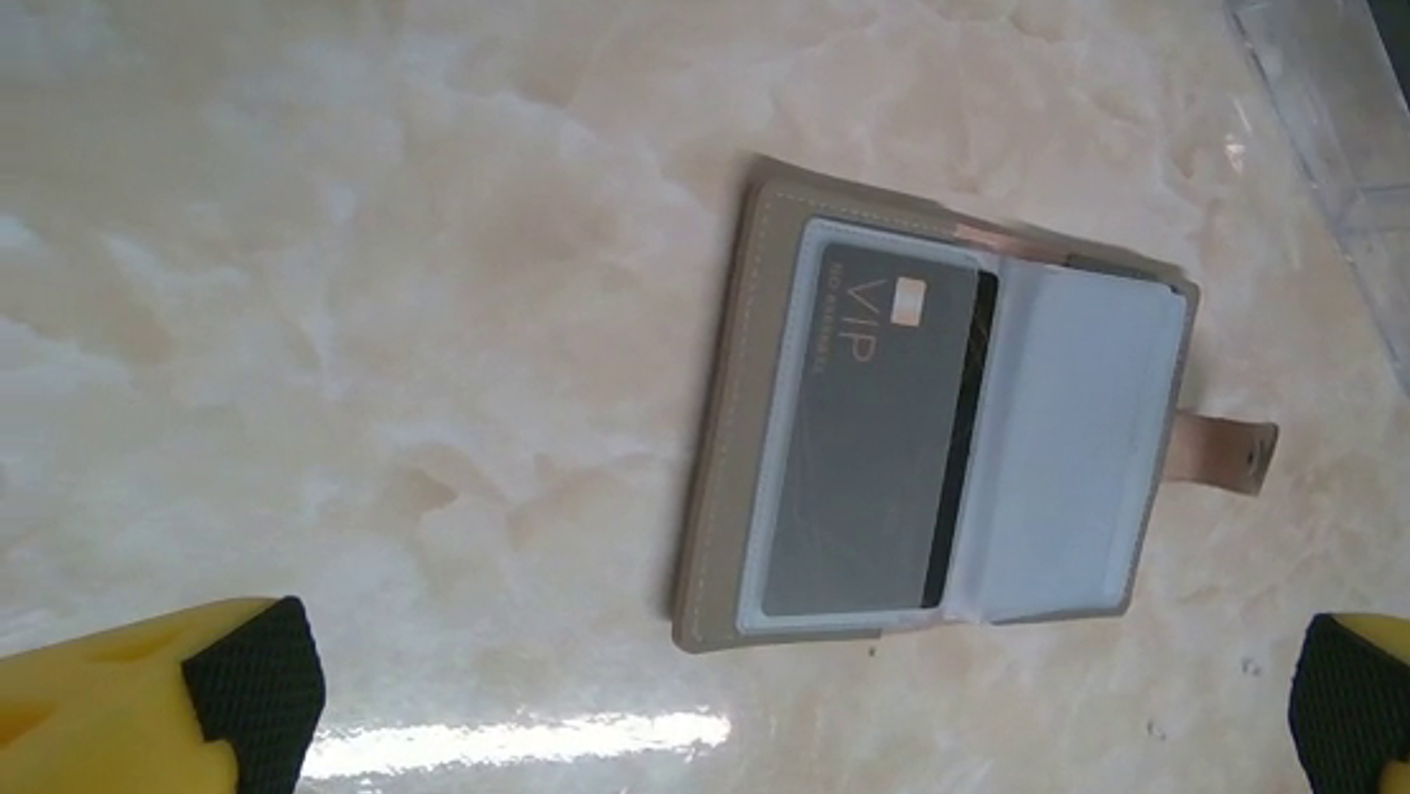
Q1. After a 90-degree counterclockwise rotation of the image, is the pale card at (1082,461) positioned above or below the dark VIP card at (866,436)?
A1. Above.

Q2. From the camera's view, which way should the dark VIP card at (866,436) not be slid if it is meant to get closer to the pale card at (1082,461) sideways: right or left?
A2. Left.

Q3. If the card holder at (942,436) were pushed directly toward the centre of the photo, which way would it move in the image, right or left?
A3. Left.

